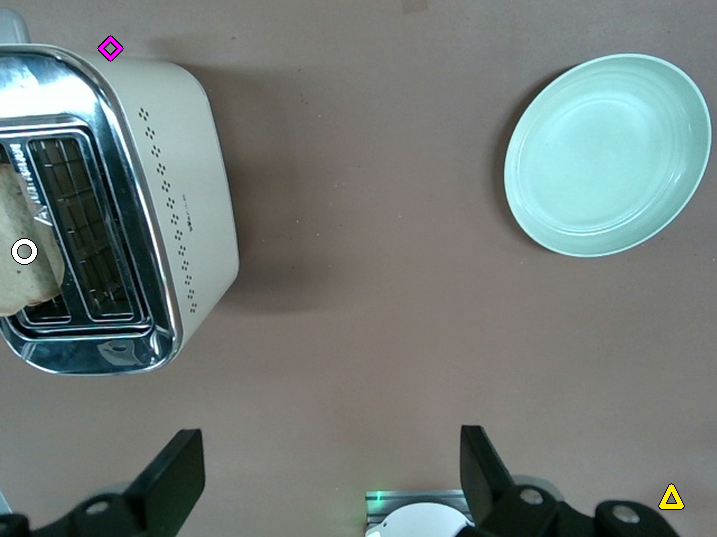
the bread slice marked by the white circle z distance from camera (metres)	0.320
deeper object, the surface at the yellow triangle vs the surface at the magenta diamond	surface at the yellow triangle
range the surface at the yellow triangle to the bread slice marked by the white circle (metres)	0.851
